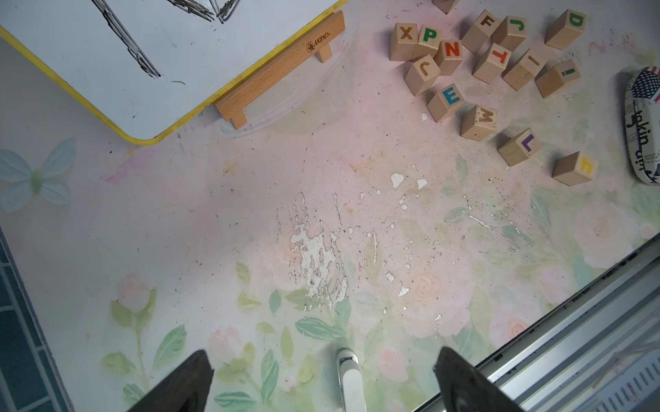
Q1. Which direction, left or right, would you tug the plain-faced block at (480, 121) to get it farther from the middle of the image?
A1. Right

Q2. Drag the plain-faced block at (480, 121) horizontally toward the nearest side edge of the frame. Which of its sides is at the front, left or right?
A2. Right

